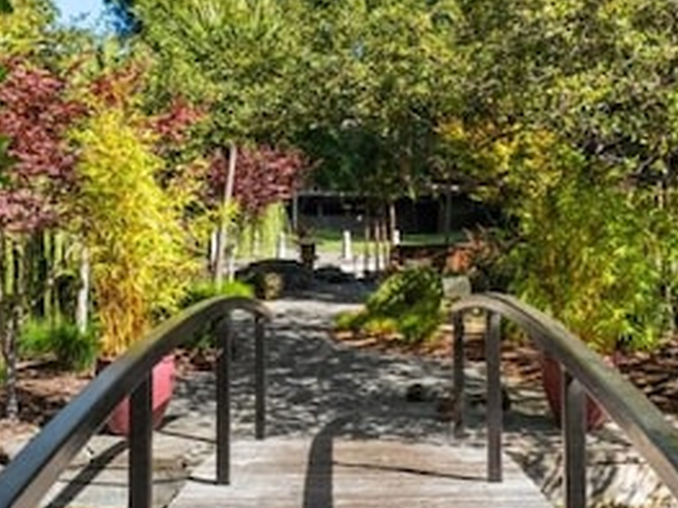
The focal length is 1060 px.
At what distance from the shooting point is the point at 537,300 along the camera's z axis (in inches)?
338

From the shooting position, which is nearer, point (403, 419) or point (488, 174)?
point (403, 419)

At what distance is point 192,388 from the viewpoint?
934cm

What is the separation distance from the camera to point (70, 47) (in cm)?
1587

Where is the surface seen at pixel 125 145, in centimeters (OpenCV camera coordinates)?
(-172, -87, 862)

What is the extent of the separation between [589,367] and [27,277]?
803 centimetres

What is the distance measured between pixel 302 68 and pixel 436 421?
24.5 feet

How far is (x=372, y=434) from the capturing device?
7139 millimetres

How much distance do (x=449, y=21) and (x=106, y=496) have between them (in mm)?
7533

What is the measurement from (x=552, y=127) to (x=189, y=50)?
10.8 m

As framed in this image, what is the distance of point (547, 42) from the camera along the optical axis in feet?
26.1

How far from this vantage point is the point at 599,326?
8432 millimetres

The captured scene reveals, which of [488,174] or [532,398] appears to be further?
[488,174]

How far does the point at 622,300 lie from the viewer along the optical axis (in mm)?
8525

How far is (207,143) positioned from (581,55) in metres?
8.84

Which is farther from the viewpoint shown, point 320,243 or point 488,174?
point 320,243

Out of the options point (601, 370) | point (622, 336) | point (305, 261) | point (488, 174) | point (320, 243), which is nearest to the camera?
point (601, 370)

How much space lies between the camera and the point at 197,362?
1059cm

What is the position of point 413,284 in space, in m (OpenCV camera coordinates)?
(0.91, 0.38, 12.92)

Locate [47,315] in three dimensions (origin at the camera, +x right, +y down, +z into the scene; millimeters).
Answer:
(-3084, 659, 11323)

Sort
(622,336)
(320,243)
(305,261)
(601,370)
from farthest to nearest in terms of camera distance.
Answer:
(320,243), (305,261), (622,336), (601,370)

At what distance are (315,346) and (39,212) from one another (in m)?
4.06

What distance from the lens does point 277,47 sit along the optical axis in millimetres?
15326
